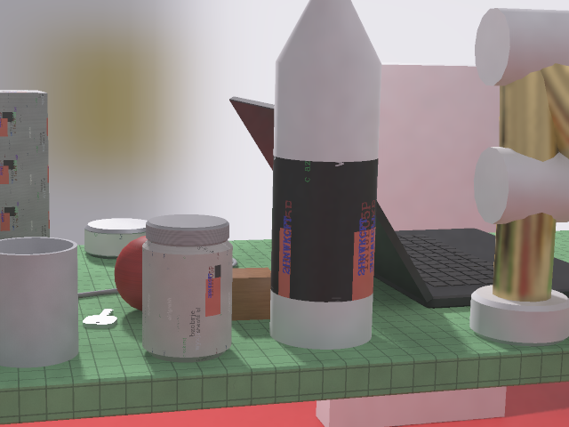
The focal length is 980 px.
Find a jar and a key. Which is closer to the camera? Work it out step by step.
Jar: at (187, 287), depth ≈ 75.2 cm
Key: at (100, 320), depth ≈ 86.6 cm
Comparison: 75.2 < 86.6
Closer to the camera: jar
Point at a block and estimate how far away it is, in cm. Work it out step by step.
Location: (251, 294)
Edges: (251, 268), (251, 319)
Span in pixels = 319 − 268 = 51 px
True span ≈ 4.9 cm
Distance from the camera = focal length × true span ÷ span in pixels = 980 × 4.9 ÷ 51 = 94.2 cm
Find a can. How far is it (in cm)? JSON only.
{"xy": [111, 236], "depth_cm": 112.6}
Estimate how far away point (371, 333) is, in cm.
84.3
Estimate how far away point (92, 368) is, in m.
0.748
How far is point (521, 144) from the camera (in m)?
0.824
